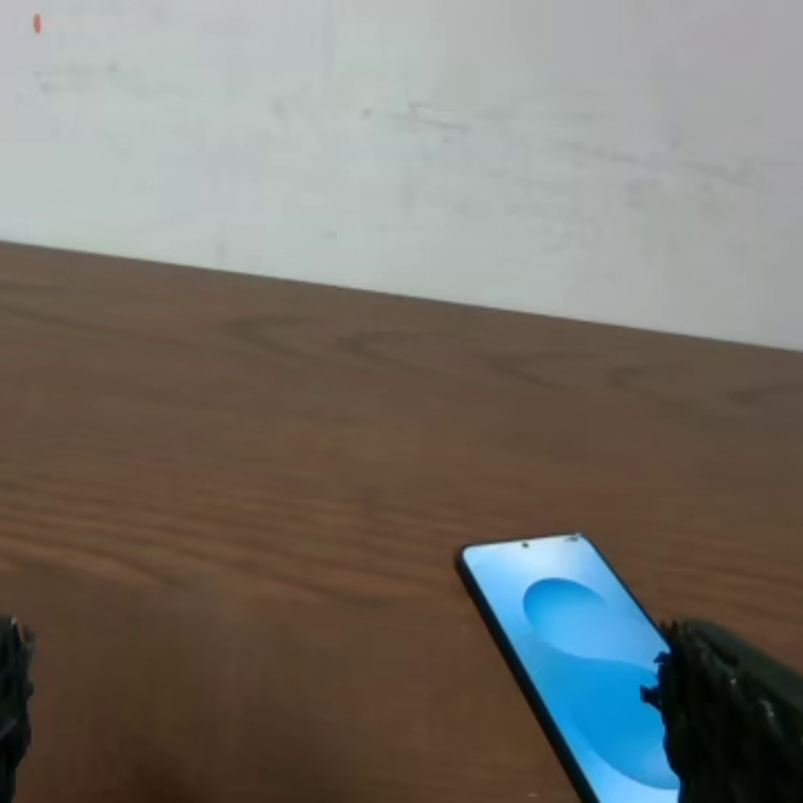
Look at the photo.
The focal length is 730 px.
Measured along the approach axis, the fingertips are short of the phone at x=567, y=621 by 17 centimeters.
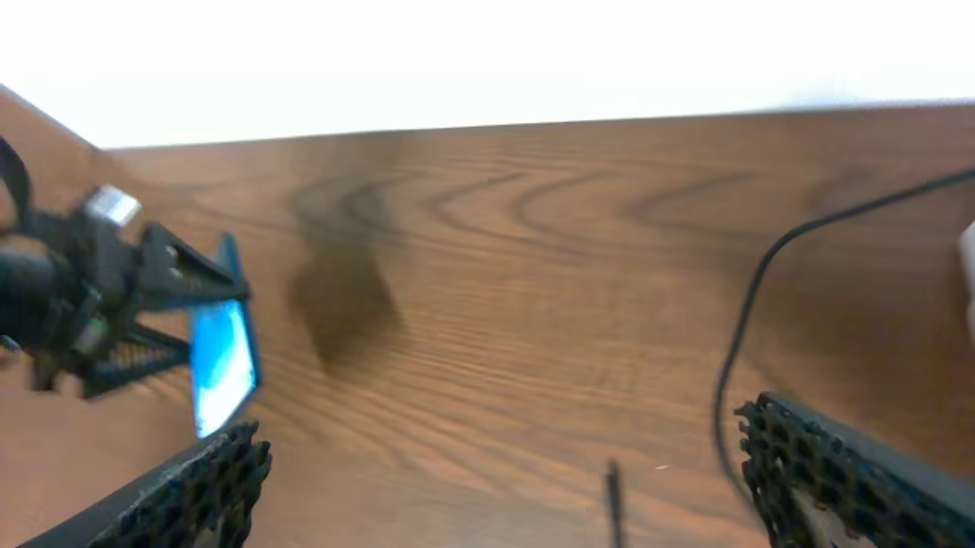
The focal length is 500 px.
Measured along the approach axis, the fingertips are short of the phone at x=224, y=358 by 22 centimeters.
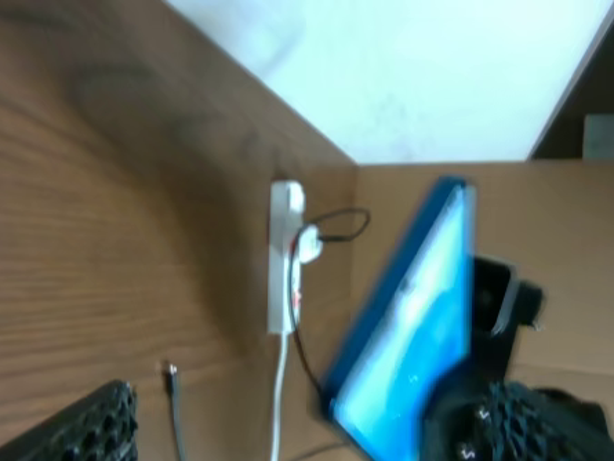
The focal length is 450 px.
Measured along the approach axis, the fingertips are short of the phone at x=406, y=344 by 3 centimeters.
